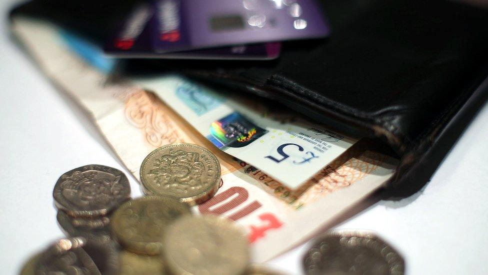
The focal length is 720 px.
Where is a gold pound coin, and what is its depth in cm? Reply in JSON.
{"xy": [145, 222], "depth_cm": 18.9}
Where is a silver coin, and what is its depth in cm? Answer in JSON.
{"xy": [91, 190], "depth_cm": 20.1}
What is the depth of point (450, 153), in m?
0.220
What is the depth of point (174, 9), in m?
0.253
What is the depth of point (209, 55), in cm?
23.1
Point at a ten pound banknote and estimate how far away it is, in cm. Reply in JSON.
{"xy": [240, 179], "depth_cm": 21.3}
